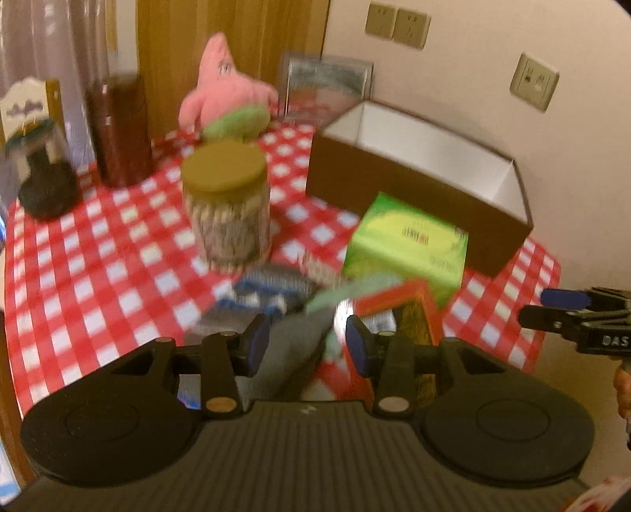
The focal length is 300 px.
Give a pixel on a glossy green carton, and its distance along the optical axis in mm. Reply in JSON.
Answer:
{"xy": [406, 244], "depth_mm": 308}

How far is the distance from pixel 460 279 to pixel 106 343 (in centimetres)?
39.7

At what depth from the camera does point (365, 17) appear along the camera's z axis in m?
0.55

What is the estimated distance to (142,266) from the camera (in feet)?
1.12

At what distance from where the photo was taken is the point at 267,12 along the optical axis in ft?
1.71

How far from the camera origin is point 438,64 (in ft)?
1.63

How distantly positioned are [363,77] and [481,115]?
0.29 m

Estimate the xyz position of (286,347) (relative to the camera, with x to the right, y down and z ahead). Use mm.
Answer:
(-18, 80, 232)

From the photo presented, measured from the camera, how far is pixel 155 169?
489 mm

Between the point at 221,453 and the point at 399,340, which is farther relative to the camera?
the point at 399,340

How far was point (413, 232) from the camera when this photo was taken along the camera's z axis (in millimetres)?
322

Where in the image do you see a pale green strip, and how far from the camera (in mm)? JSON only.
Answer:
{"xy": [354, 288], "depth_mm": 293}

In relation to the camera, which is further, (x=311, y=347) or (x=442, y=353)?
(x=311, y=347)

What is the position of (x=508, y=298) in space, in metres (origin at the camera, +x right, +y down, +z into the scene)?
(0.311, 0.076, 0.375)

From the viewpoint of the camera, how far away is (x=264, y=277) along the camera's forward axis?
12.51 inches

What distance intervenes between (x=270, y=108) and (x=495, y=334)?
632mm

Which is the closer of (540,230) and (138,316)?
(138,316)

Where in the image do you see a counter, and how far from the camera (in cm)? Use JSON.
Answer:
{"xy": [99, 252], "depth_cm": 34.4}

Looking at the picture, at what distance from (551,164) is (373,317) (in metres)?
0.48

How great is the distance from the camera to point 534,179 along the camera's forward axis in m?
0.45

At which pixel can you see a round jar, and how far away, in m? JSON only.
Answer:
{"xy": [227, 205], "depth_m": 0.282}
